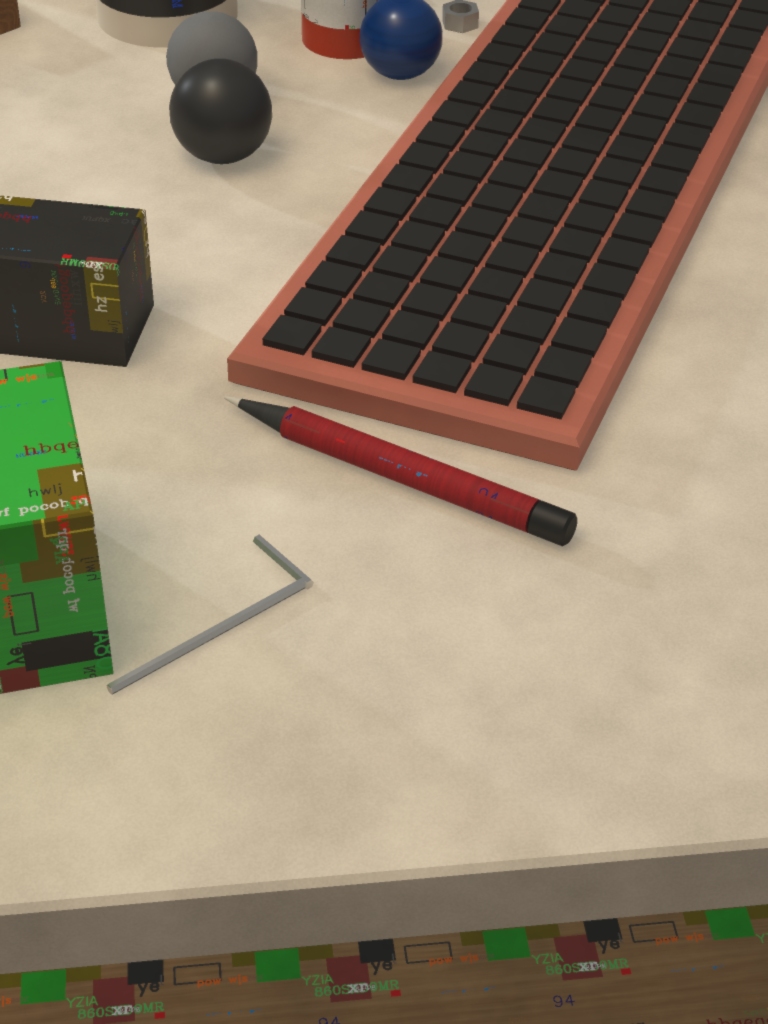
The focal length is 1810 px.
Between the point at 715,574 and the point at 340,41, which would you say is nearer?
the point at 715,574

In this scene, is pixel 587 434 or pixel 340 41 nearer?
pixel 587 434

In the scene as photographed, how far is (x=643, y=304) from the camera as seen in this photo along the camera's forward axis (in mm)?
664

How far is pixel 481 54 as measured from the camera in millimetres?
803

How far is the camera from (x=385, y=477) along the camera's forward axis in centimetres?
60.7

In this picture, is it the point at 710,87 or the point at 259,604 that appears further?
the point at 710,87

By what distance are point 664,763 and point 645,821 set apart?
0.88 inches

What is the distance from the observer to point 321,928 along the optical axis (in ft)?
1.63

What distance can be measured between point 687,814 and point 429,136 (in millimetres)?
349

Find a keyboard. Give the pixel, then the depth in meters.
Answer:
(521, 226), 0.698 meters

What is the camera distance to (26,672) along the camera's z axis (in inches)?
20.89

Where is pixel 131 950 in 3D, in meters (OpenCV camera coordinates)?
(-0.069, 0.120, 0.495)

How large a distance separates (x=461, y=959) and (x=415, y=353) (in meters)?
1.02

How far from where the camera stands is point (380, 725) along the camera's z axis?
52.7 centimetres

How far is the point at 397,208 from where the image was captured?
0.71m

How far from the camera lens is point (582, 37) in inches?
32.39

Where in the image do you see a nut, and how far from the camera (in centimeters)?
(460, 16), 84.9 centimeters

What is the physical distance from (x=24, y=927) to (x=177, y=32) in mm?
434

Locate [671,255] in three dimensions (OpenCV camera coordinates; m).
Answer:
(0.110, -0.098, 0.690)
